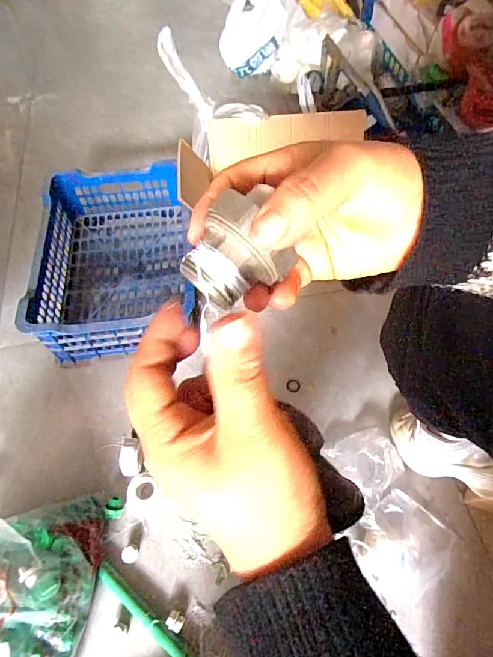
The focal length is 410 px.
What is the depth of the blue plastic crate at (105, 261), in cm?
83.4
